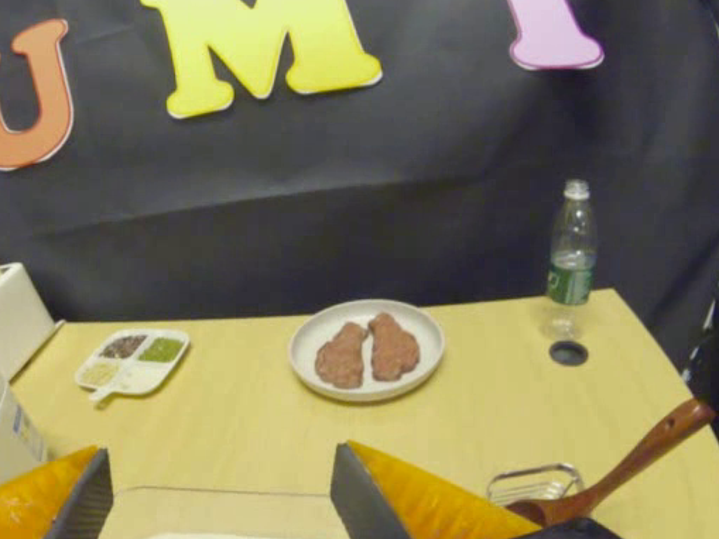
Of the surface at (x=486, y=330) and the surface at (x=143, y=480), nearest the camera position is the surface at (x=143, y=480).
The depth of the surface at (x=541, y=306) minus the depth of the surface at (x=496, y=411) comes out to 191 millimetres.
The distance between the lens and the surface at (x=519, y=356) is 580 millimetres.
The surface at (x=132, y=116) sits 664 millimetres from the camera.
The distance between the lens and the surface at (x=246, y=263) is 791 millimetres.
